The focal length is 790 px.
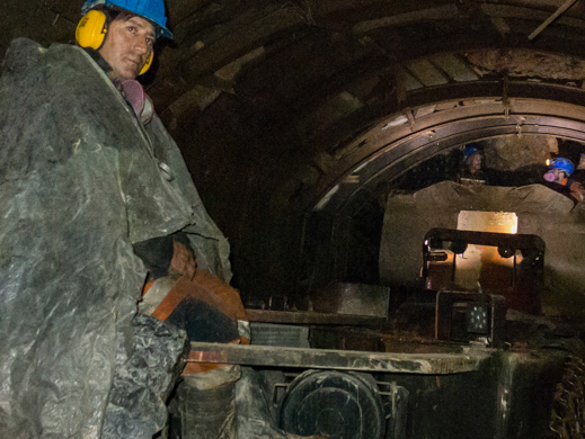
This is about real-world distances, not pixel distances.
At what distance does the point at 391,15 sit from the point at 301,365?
4.04 metres

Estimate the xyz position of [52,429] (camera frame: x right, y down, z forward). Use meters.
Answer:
(-0.71, 0.63, 2.35)

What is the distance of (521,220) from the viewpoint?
9608mm

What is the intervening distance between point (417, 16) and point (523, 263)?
311 centimetres

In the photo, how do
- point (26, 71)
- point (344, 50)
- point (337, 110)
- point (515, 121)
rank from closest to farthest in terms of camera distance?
1. point (26, 71)
2. point (344, 50)
3. point (337, 110)
4. point (515, 121)

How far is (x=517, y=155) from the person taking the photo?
11.3m

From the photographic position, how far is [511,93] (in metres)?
8.29

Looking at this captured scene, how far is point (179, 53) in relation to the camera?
589 centimetres

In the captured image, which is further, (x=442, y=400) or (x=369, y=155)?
(x=369, y=155)

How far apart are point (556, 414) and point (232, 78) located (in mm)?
3938

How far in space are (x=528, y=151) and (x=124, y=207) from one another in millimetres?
9562

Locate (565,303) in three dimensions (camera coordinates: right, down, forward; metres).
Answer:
(3.12, 0.96, 9.05)

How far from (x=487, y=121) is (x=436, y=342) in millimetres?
6260

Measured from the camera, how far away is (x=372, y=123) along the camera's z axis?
331 inches

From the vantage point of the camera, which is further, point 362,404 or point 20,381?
point 362,404

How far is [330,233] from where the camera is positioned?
32.3ft

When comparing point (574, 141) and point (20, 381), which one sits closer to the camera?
point (20, 381)

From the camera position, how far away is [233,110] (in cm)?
699

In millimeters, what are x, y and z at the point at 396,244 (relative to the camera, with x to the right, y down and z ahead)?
(1299, 319, 9939)

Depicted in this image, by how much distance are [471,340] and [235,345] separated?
136 centimetres

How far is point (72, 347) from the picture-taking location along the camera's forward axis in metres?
2.40

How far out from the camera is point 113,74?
11.1 ft

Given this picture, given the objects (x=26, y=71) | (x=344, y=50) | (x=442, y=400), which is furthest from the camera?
(x=344, y=50)
